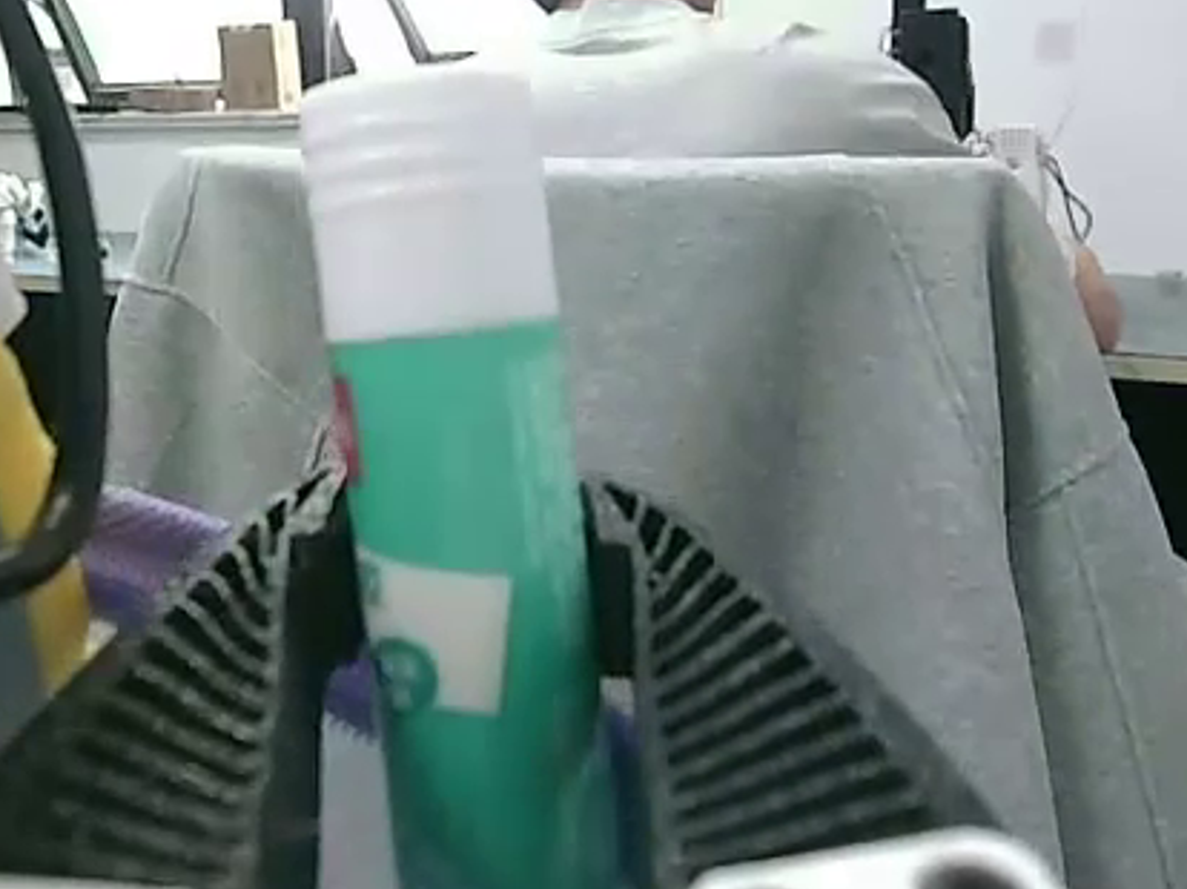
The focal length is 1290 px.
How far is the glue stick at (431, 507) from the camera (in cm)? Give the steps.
True size ≈ 2.0 cm
Endpoints: (352, 517), (577, 490)
Size in the image = √((577 - 352)² + (517 - 490)²) = 227 px
Depth = focal length × true size / size in the image = 1290 × 2.0 / 227 = 11.4 cm
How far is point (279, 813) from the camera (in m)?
0.089
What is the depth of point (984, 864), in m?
0.079
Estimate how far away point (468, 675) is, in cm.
11.4
